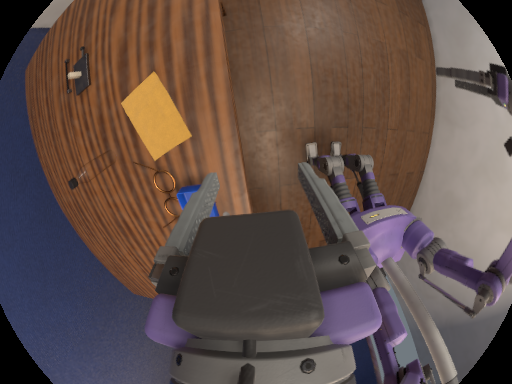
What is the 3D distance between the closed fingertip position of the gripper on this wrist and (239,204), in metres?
0.363

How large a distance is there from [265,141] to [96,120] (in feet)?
3.319

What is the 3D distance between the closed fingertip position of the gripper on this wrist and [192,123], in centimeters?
31.8

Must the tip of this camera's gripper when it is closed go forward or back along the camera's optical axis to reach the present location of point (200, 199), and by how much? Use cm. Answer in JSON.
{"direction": "back", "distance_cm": 4.4}

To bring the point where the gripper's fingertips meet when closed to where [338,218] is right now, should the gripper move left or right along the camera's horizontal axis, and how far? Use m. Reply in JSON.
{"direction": "right", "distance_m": 0.045}

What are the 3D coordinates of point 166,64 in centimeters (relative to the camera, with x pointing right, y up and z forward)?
(-22.7, 32.3, 29.6)

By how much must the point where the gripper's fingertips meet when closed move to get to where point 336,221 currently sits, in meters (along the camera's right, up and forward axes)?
(0.043, -0.034, -0.083)

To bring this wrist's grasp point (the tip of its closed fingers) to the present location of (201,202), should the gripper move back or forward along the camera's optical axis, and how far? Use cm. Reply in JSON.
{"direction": "back", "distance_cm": 4.7}

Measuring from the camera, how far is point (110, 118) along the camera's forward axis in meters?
0.351

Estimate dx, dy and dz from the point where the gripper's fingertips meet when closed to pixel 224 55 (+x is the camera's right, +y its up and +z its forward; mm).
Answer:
(-76, 303, 132)

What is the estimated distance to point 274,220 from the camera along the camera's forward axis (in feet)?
0.154

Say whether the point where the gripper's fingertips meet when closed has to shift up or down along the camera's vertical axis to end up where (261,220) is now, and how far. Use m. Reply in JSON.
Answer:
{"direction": "down", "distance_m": 0.026}

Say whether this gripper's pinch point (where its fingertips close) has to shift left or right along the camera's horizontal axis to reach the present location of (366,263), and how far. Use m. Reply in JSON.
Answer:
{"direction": "right", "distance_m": 0.048}

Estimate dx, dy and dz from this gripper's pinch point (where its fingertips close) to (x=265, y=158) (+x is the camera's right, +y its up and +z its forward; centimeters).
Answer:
(6.8, 22.9, 105.0)

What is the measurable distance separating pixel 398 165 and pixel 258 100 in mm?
1443

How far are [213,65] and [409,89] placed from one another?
1.645m

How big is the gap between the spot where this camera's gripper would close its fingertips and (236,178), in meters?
0.313

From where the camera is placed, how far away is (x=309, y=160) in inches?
44.87

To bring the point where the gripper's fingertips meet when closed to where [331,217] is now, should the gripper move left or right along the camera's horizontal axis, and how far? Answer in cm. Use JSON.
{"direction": "right", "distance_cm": 4.2}

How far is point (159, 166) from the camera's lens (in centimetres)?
44.8
